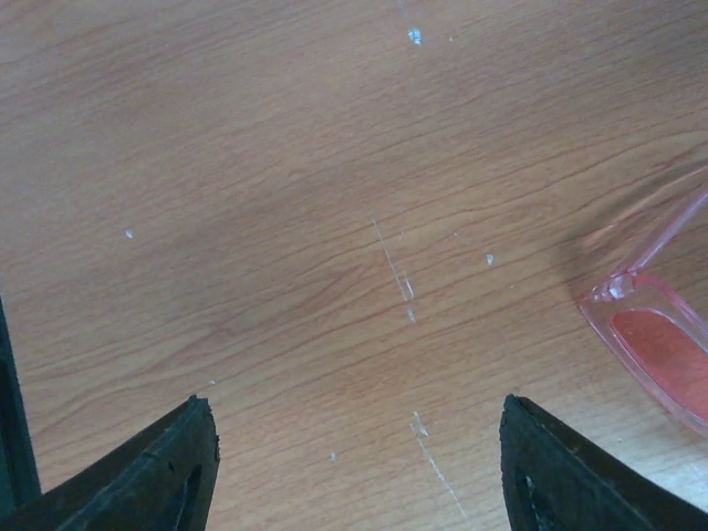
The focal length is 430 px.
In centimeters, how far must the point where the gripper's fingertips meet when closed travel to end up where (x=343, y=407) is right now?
8.8

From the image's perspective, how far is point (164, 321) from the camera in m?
0.192

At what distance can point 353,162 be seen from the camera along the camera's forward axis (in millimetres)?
193

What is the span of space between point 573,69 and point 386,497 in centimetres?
19.9

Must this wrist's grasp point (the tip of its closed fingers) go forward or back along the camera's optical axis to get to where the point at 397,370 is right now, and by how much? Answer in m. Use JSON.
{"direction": "forward", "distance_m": 0.084}

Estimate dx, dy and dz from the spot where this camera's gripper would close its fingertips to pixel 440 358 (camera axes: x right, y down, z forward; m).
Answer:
(0.036, 0.003, 0.083)

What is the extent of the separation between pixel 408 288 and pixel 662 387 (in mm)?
106

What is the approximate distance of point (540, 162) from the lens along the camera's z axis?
0.605 feet

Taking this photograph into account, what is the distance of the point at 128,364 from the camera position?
0.627 feet

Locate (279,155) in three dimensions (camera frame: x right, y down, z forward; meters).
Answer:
(-0.032, -0.051, 0.197)

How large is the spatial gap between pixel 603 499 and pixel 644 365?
0.461 feet

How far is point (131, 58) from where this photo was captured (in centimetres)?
21.1

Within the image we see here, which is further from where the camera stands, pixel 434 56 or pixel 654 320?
pixel 434 56

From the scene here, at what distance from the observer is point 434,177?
188 mm

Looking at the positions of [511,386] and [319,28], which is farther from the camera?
[319,28]

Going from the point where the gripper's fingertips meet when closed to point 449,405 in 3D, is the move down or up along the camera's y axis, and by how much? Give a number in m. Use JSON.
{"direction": "down", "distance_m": 0.021}

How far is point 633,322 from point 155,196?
213 mm

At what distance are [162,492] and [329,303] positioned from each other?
4.64 inches

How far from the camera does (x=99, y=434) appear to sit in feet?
0.618

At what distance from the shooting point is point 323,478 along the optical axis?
0.579ft

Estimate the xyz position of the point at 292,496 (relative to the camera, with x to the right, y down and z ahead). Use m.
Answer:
(-0.024, 0.094, 0.177)

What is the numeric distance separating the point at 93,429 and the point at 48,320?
0.055 m

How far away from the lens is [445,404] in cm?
17.5

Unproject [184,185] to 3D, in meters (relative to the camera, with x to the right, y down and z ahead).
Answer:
(-0.077, -0.038, 0.199)

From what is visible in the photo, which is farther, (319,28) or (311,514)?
(319,28)
